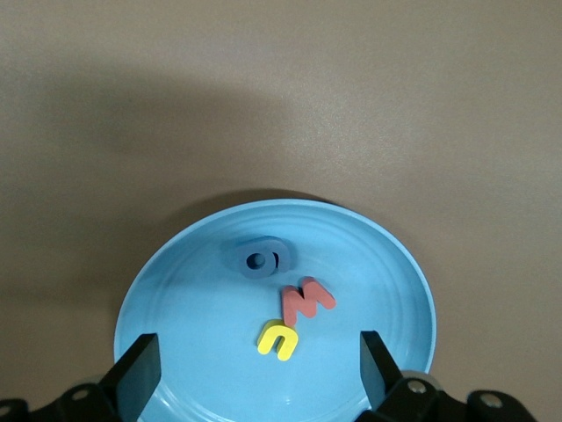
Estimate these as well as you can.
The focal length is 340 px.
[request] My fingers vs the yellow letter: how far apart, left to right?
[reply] Right: 0.6 cm
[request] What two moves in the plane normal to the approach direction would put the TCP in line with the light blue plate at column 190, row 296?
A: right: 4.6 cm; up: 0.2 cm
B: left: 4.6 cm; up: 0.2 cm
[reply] B
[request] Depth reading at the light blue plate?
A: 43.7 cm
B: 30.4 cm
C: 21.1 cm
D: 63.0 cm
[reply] C
